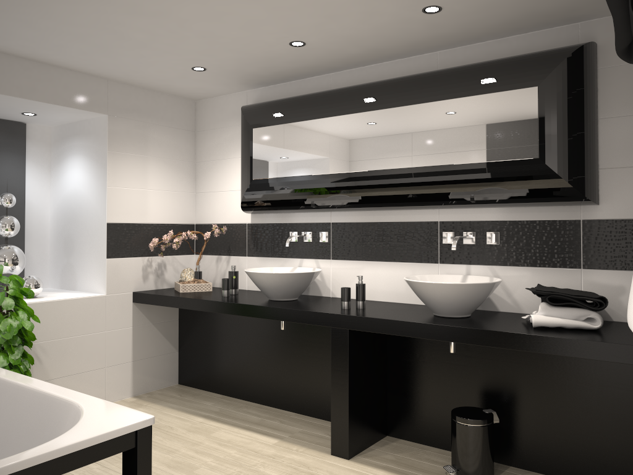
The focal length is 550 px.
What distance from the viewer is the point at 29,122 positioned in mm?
4556

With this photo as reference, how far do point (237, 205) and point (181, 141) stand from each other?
804 millimetres

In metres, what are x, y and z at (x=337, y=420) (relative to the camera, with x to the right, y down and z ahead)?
(0.13, 1.20, 3.26)

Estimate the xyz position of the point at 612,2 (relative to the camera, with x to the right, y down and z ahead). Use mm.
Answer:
(365, -267, 676)

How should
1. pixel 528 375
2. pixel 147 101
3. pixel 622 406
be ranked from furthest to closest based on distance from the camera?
1. pixel 147 101
2. pixel 528 375
3. pixel 622 406

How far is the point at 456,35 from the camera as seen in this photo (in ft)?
10.9

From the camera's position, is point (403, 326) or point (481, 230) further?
point (481, 230)

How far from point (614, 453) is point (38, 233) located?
4.46 m

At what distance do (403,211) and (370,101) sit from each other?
78 centimetres

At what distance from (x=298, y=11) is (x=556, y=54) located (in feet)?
4.69

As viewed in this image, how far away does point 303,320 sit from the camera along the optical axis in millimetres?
3417

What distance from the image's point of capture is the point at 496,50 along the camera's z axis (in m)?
3.40

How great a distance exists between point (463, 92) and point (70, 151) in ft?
10.6

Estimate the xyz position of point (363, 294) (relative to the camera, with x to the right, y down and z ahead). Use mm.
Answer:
(300, 476, 3471)

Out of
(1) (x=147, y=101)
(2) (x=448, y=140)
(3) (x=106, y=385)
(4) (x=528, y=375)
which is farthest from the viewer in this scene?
(1) (x=147, y=101)

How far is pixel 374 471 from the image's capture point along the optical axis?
3054 millimetres

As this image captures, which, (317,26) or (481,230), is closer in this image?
(317,26)

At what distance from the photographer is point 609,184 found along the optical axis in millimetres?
3017

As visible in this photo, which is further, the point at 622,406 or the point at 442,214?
the point at 442,214

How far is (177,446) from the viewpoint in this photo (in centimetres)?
342

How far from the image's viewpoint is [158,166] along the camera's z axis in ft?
15.3

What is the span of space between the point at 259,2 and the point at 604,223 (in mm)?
2219

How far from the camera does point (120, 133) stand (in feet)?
14.3
